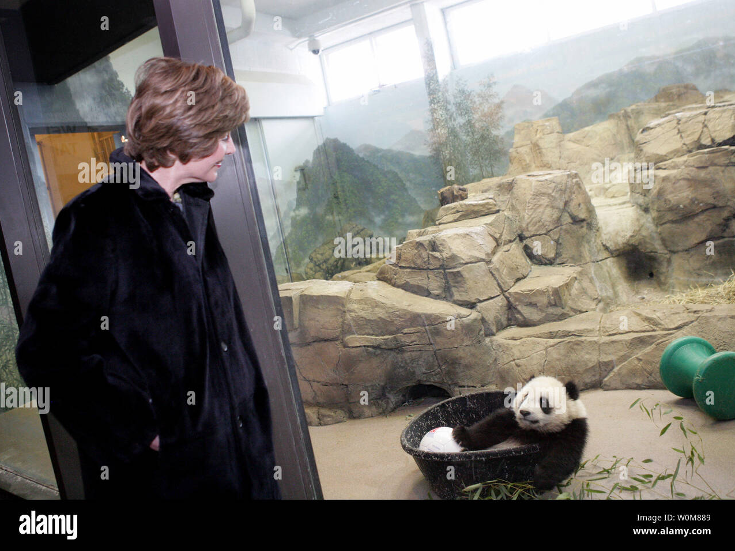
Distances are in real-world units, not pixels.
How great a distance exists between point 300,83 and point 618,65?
3.62 feet

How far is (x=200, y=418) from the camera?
1.32 meters

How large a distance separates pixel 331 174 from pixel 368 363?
0.76 meters

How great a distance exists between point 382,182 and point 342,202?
171mm

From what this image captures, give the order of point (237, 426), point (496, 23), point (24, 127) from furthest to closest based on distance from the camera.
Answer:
point (24, 127)
point (496, 23)
point (237, 426)

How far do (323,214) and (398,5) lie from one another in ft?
2.54

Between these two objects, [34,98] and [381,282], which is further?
[34,98]

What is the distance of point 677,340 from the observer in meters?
1.66

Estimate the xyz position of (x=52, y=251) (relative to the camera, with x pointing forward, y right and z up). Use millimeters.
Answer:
(1251, -758, 58)

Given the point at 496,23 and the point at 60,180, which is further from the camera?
the point at 60,180

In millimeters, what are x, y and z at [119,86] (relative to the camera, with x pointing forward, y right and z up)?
(2317, -1107, 841)

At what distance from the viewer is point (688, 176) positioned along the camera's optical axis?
1718 mm

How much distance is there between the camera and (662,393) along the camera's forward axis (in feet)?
5.56

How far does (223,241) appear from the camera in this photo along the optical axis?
177cm

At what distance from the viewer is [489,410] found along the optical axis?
2.00 meters

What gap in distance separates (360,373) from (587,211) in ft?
3.40

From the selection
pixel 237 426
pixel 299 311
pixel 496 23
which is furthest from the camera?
pixel 299 311

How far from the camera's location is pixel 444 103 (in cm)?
181

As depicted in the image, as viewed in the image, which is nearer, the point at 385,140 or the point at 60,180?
the point at 385,140

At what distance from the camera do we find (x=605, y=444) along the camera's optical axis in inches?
67.9

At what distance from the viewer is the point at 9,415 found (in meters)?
4.07

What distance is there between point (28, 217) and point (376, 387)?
6.82 ft

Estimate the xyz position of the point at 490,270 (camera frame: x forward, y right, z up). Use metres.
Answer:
(1.88, 0.44, 0.02)
